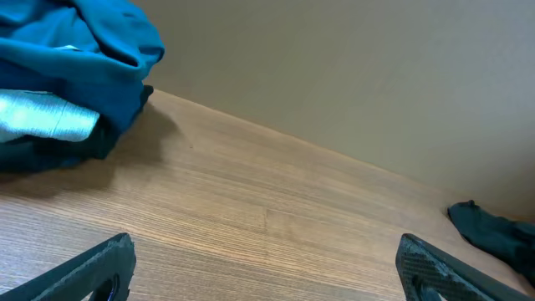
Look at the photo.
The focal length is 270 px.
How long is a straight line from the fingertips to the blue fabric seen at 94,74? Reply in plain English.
It measures 288 mm.
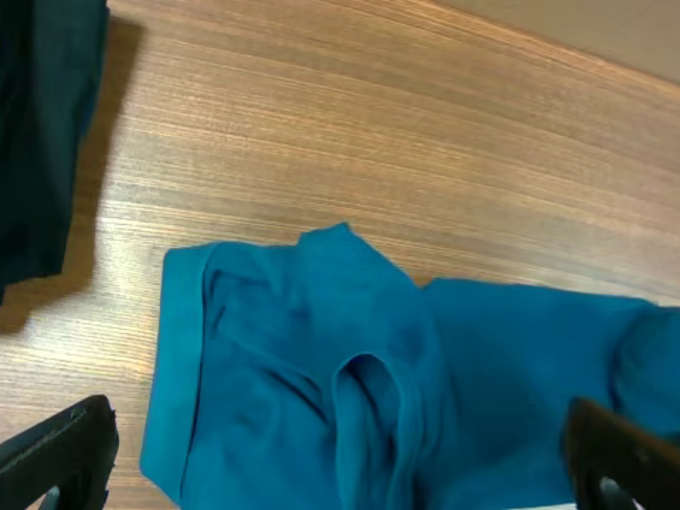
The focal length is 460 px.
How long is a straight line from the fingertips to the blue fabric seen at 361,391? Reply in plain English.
It measures 256 mm.
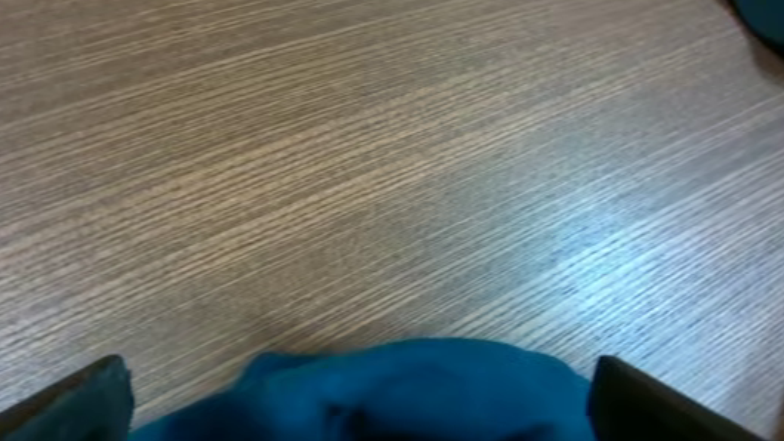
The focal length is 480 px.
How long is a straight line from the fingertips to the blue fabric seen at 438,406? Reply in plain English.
It measures 56 mm.
